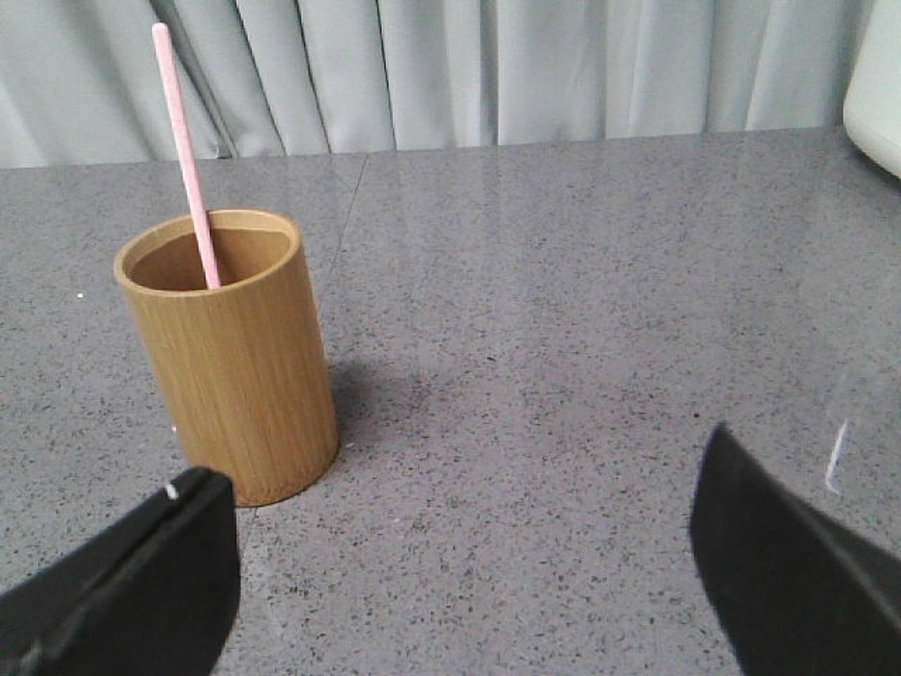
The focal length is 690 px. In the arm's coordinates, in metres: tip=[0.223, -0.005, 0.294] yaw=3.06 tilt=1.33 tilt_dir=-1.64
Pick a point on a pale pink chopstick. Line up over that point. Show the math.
Pale pink chopstick: pixel (161, 31)
Going straight down, the gripper lands: below the picture
Gap right in the picture ≈ -0.131 m
Gap up in the picture ≈ 0.266 m
Picture right, in the arm's axes = (cos(yaw), sin(yaw)) = (cos(3.06), sin(3.06)) = (-0.997, 0.082)
Picture up, in the arm's axes = (-sin(yaw), cos(yaw)) = (-0.082, -0.997)
Move = gap right × picture right + gap up × picture up = -0.131 × (-0.997, 0.082) + 0.266 × (-0.082, -0.997) = (0.109, -0.276) m
Target = tip + move = (0.223, -0.005) + (0.109, -0.276) = (0.332, -0.281) m
Distance to move = √(0.109² + (-0.276)²) = 0.297 m
Lined up before the move (within 0.02 m)? 0.297 ≥ 0.02, so no
